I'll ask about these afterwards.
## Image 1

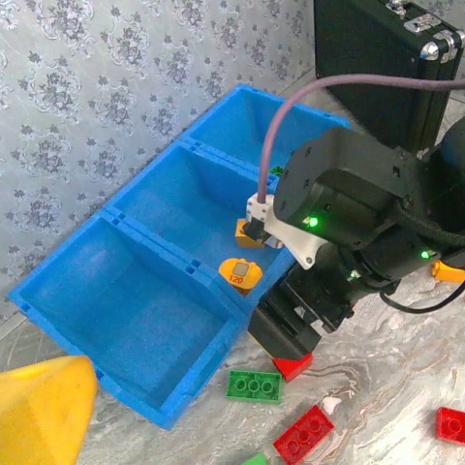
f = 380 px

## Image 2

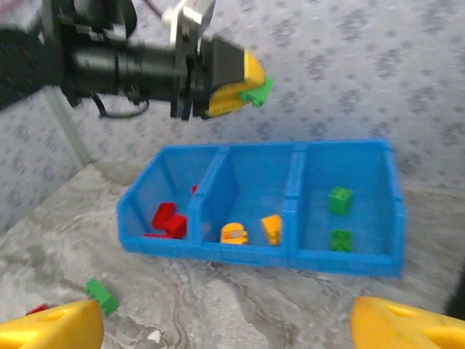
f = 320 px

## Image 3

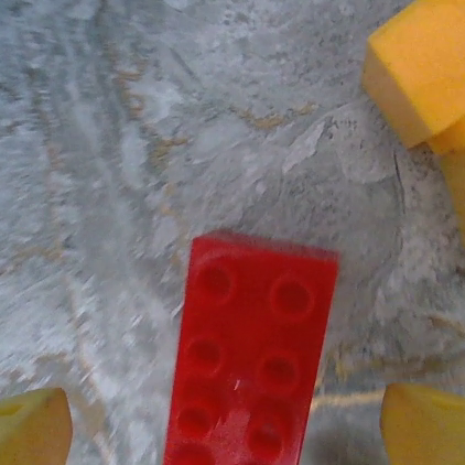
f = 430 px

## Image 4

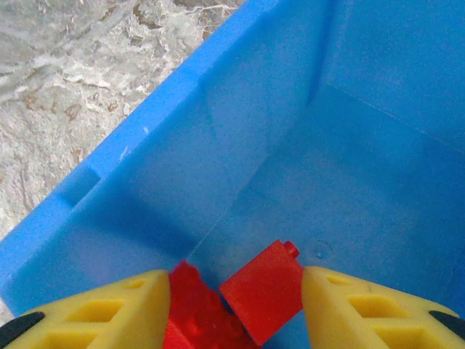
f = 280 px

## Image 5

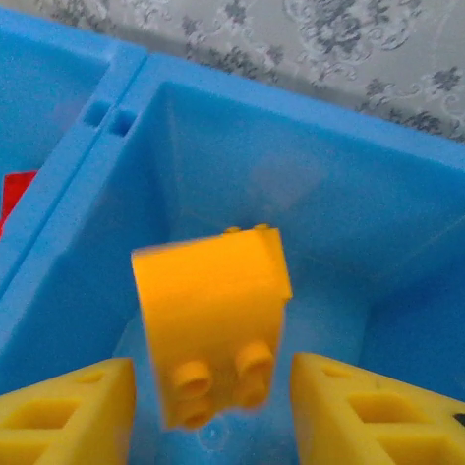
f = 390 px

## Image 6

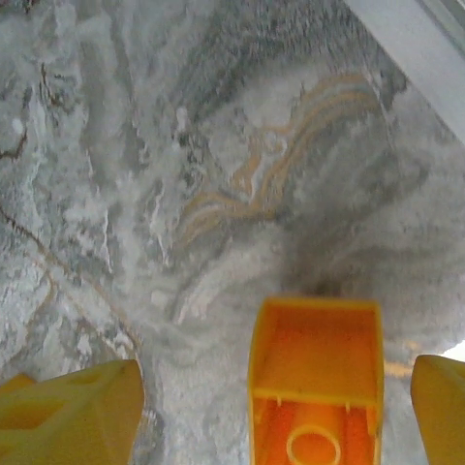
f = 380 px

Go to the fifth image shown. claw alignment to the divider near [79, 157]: Left by 1.8 inches; up by 1.5 inches.
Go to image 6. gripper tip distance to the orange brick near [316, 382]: 0.4 inches.
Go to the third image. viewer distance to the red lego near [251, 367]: 3.7 inches.
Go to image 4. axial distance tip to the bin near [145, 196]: 0.7 inches.
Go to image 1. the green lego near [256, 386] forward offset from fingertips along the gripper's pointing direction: 10.4 inches.
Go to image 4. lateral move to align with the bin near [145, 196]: Left by 1.3 inches.
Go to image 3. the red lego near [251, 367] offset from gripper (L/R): Right by 0.2 inches.
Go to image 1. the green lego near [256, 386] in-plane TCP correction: Left by 1.2 inches; down by 11.5 inches.
